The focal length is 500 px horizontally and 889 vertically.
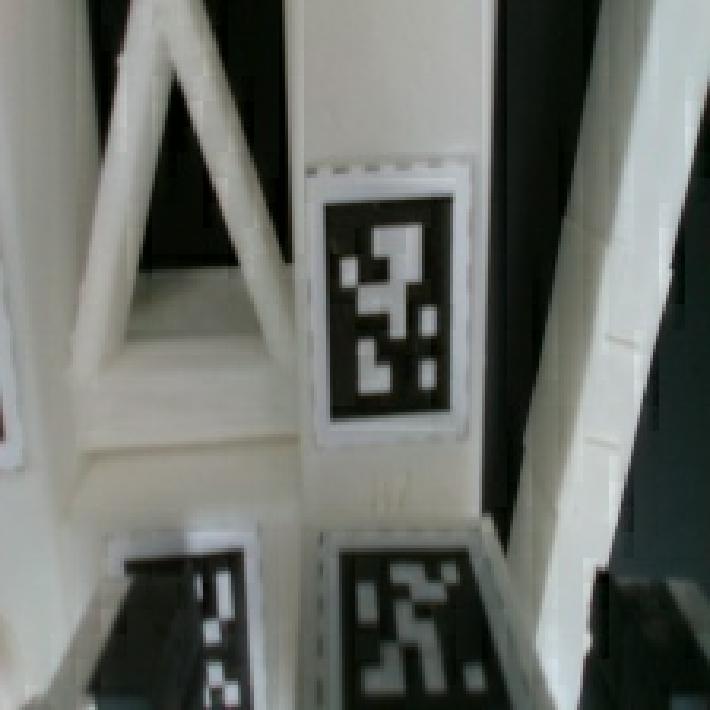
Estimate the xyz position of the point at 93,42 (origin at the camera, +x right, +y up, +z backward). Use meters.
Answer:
(-0.084, 0.054, -0.158)

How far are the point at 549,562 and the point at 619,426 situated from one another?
34mm

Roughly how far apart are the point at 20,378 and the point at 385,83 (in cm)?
6.0

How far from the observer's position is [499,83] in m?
0.17

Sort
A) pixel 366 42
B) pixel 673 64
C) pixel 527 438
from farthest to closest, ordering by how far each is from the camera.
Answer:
pixel 527 438, pixel 673 64, pixel 366 42

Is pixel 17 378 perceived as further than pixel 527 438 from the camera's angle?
No

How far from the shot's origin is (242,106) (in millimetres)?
163

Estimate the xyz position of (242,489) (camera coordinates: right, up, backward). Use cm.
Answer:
(-2.0, -1.3, -8.4)

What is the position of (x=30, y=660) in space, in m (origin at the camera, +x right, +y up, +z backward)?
(-0.055, -0.029, -0.084)

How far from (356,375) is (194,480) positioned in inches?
1.16

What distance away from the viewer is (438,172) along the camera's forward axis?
74mm

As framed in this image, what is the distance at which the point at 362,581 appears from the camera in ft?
0.21

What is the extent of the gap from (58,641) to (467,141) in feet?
0.26

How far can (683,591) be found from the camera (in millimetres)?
73

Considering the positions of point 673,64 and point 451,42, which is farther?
point 673,64

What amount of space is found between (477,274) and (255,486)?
0.04 meters

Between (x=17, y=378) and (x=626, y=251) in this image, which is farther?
(x=626, y=251)

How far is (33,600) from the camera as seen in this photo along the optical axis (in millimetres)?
82

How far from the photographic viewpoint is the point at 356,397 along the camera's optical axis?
0.08 metres

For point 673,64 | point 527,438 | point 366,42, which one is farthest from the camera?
point 527,438

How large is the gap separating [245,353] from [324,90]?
0.03 metres

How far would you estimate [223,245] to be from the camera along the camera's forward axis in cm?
16.9

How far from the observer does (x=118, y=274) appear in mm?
86
